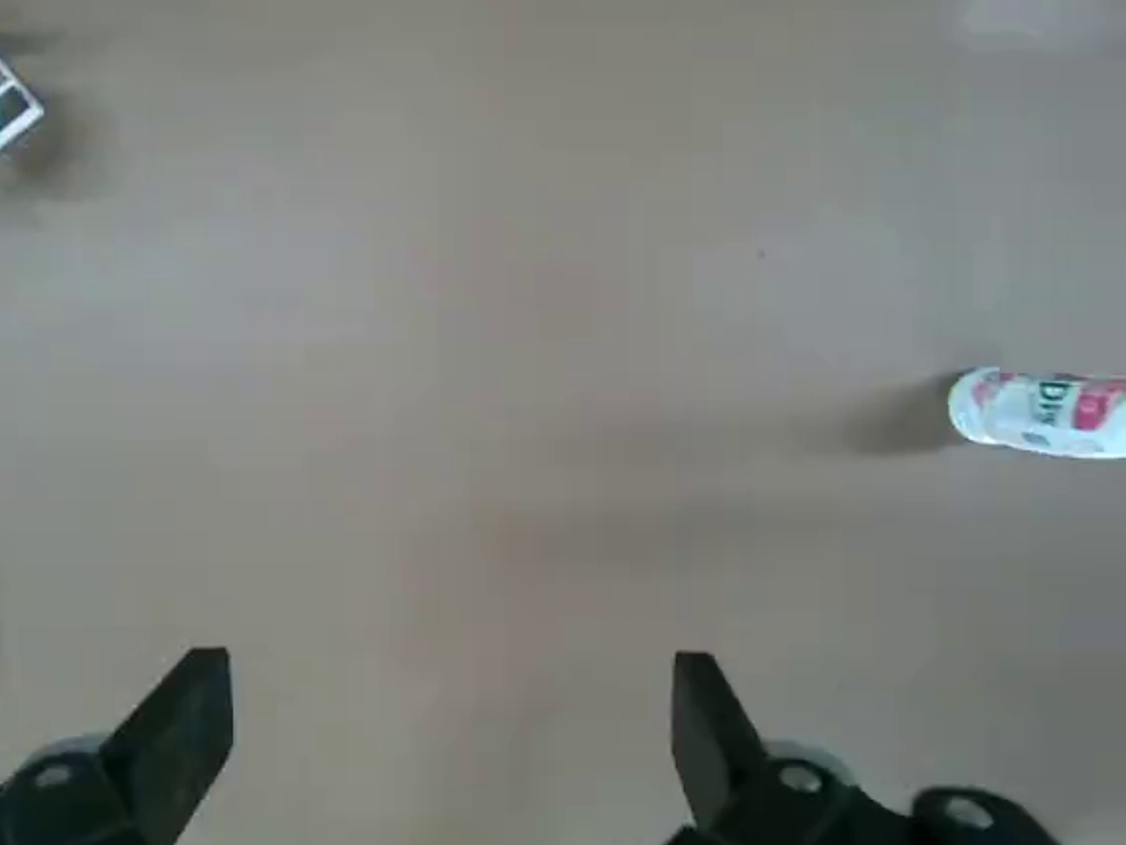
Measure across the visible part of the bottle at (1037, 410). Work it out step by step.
Physical size ≈ 5.9 cm
Edges: (1034, 451), (1040, 377)
Apparent size = √((1040 − 1034)² + (451 − 377)²) = 74 px
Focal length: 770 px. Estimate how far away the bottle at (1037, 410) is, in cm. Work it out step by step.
Distance from the camera = focal length × physical size / apparent size = 770 × 5.9 / 74 = 61.4 cm
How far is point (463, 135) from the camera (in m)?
0.63
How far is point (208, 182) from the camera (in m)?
0.62
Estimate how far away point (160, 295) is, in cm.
62.9
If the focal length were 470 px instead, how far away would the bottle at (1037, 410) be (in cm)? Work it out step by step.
Distance from the camera = focal length × physical size / apparent size = 470 × 5.9 / 74 = 37.5 cm
